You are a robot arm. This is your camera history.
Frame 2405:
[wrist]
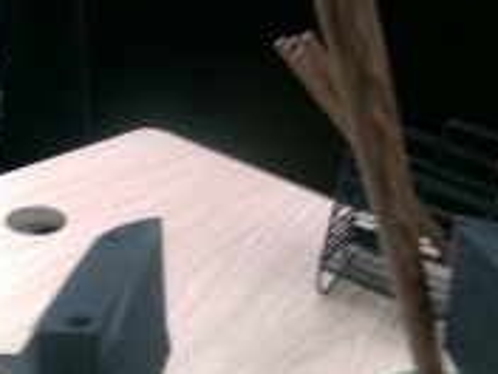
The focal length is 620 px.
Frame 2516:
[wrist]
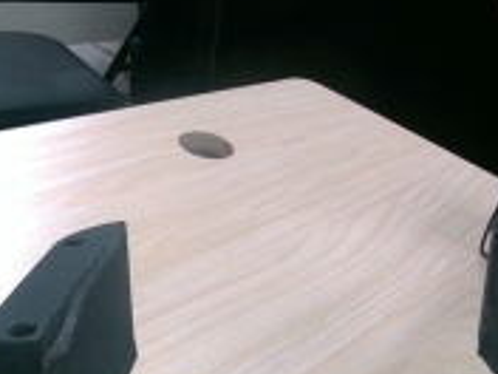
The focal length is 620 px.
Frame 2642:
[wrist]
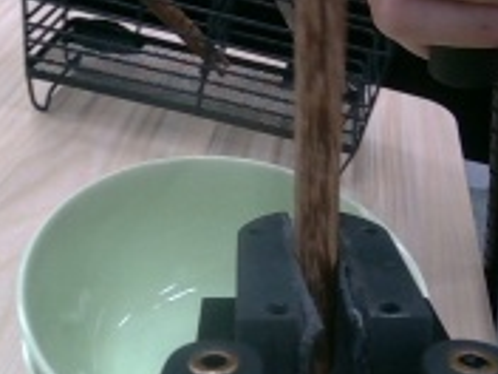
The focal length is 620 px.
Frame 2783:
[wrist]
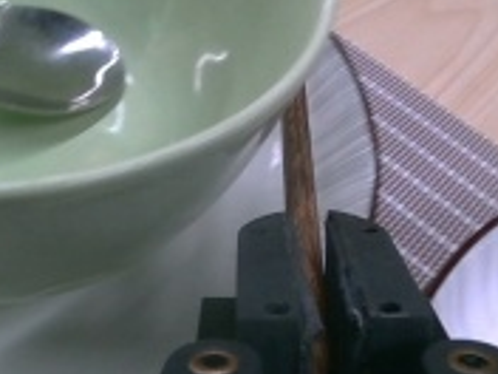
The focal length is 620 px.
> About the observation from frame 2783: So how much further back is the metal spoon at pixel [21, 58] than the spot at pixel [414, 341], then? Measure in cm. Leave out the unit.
8.3
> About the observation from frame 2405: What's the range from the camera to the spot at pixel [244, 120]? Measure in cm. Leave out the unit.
134.2
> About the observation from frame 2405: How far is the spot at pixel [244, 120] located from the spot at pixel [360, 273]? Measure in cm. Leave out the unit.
88.0
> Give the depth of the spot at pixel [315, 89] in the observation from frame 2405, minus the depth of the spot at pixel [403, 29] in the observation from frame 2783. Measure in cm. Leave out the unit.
15.9
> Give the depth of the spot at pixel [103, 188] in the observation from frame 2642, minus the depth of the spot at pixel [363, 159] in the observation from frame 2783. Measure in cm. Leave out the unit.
6.2
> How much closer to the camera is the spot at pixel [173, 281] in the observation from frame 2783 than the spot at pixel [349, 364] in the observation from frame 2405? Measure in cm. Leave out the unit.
27.7
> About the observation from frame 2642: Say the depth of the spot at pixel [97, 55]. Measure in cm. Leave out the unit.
40.5
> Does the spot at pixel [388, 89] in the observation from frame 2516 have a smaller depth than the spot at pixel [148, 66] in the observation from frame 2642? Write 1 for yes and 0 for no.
0
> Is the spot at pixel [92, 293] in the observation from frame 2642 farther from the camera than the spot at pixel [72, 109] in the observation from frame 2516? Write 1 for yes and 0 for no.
0
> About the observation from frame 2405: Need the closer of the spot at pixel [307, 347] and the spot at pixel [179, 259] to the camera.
spot at pixel [307, 347]
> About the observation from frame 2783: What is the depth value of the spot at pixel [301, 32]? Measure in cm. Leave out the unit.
11.6
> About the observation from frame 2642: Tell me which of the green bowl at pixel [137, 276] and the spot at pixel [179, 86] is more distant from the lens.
spot at pixel [179, 86]
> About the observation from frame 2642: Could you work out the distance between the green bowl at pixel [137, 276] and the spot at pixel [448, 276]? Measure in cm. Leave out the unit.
19.6
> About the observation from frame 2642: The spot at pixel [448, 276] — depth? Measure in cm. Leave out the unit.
34.5
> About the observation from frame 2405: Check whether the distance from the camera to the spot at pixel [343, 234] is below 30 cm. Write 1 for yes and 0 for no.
0
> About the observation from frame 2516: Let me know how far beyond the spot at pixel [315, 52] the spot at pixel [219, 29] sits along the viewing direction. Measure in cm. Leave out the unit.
24.1
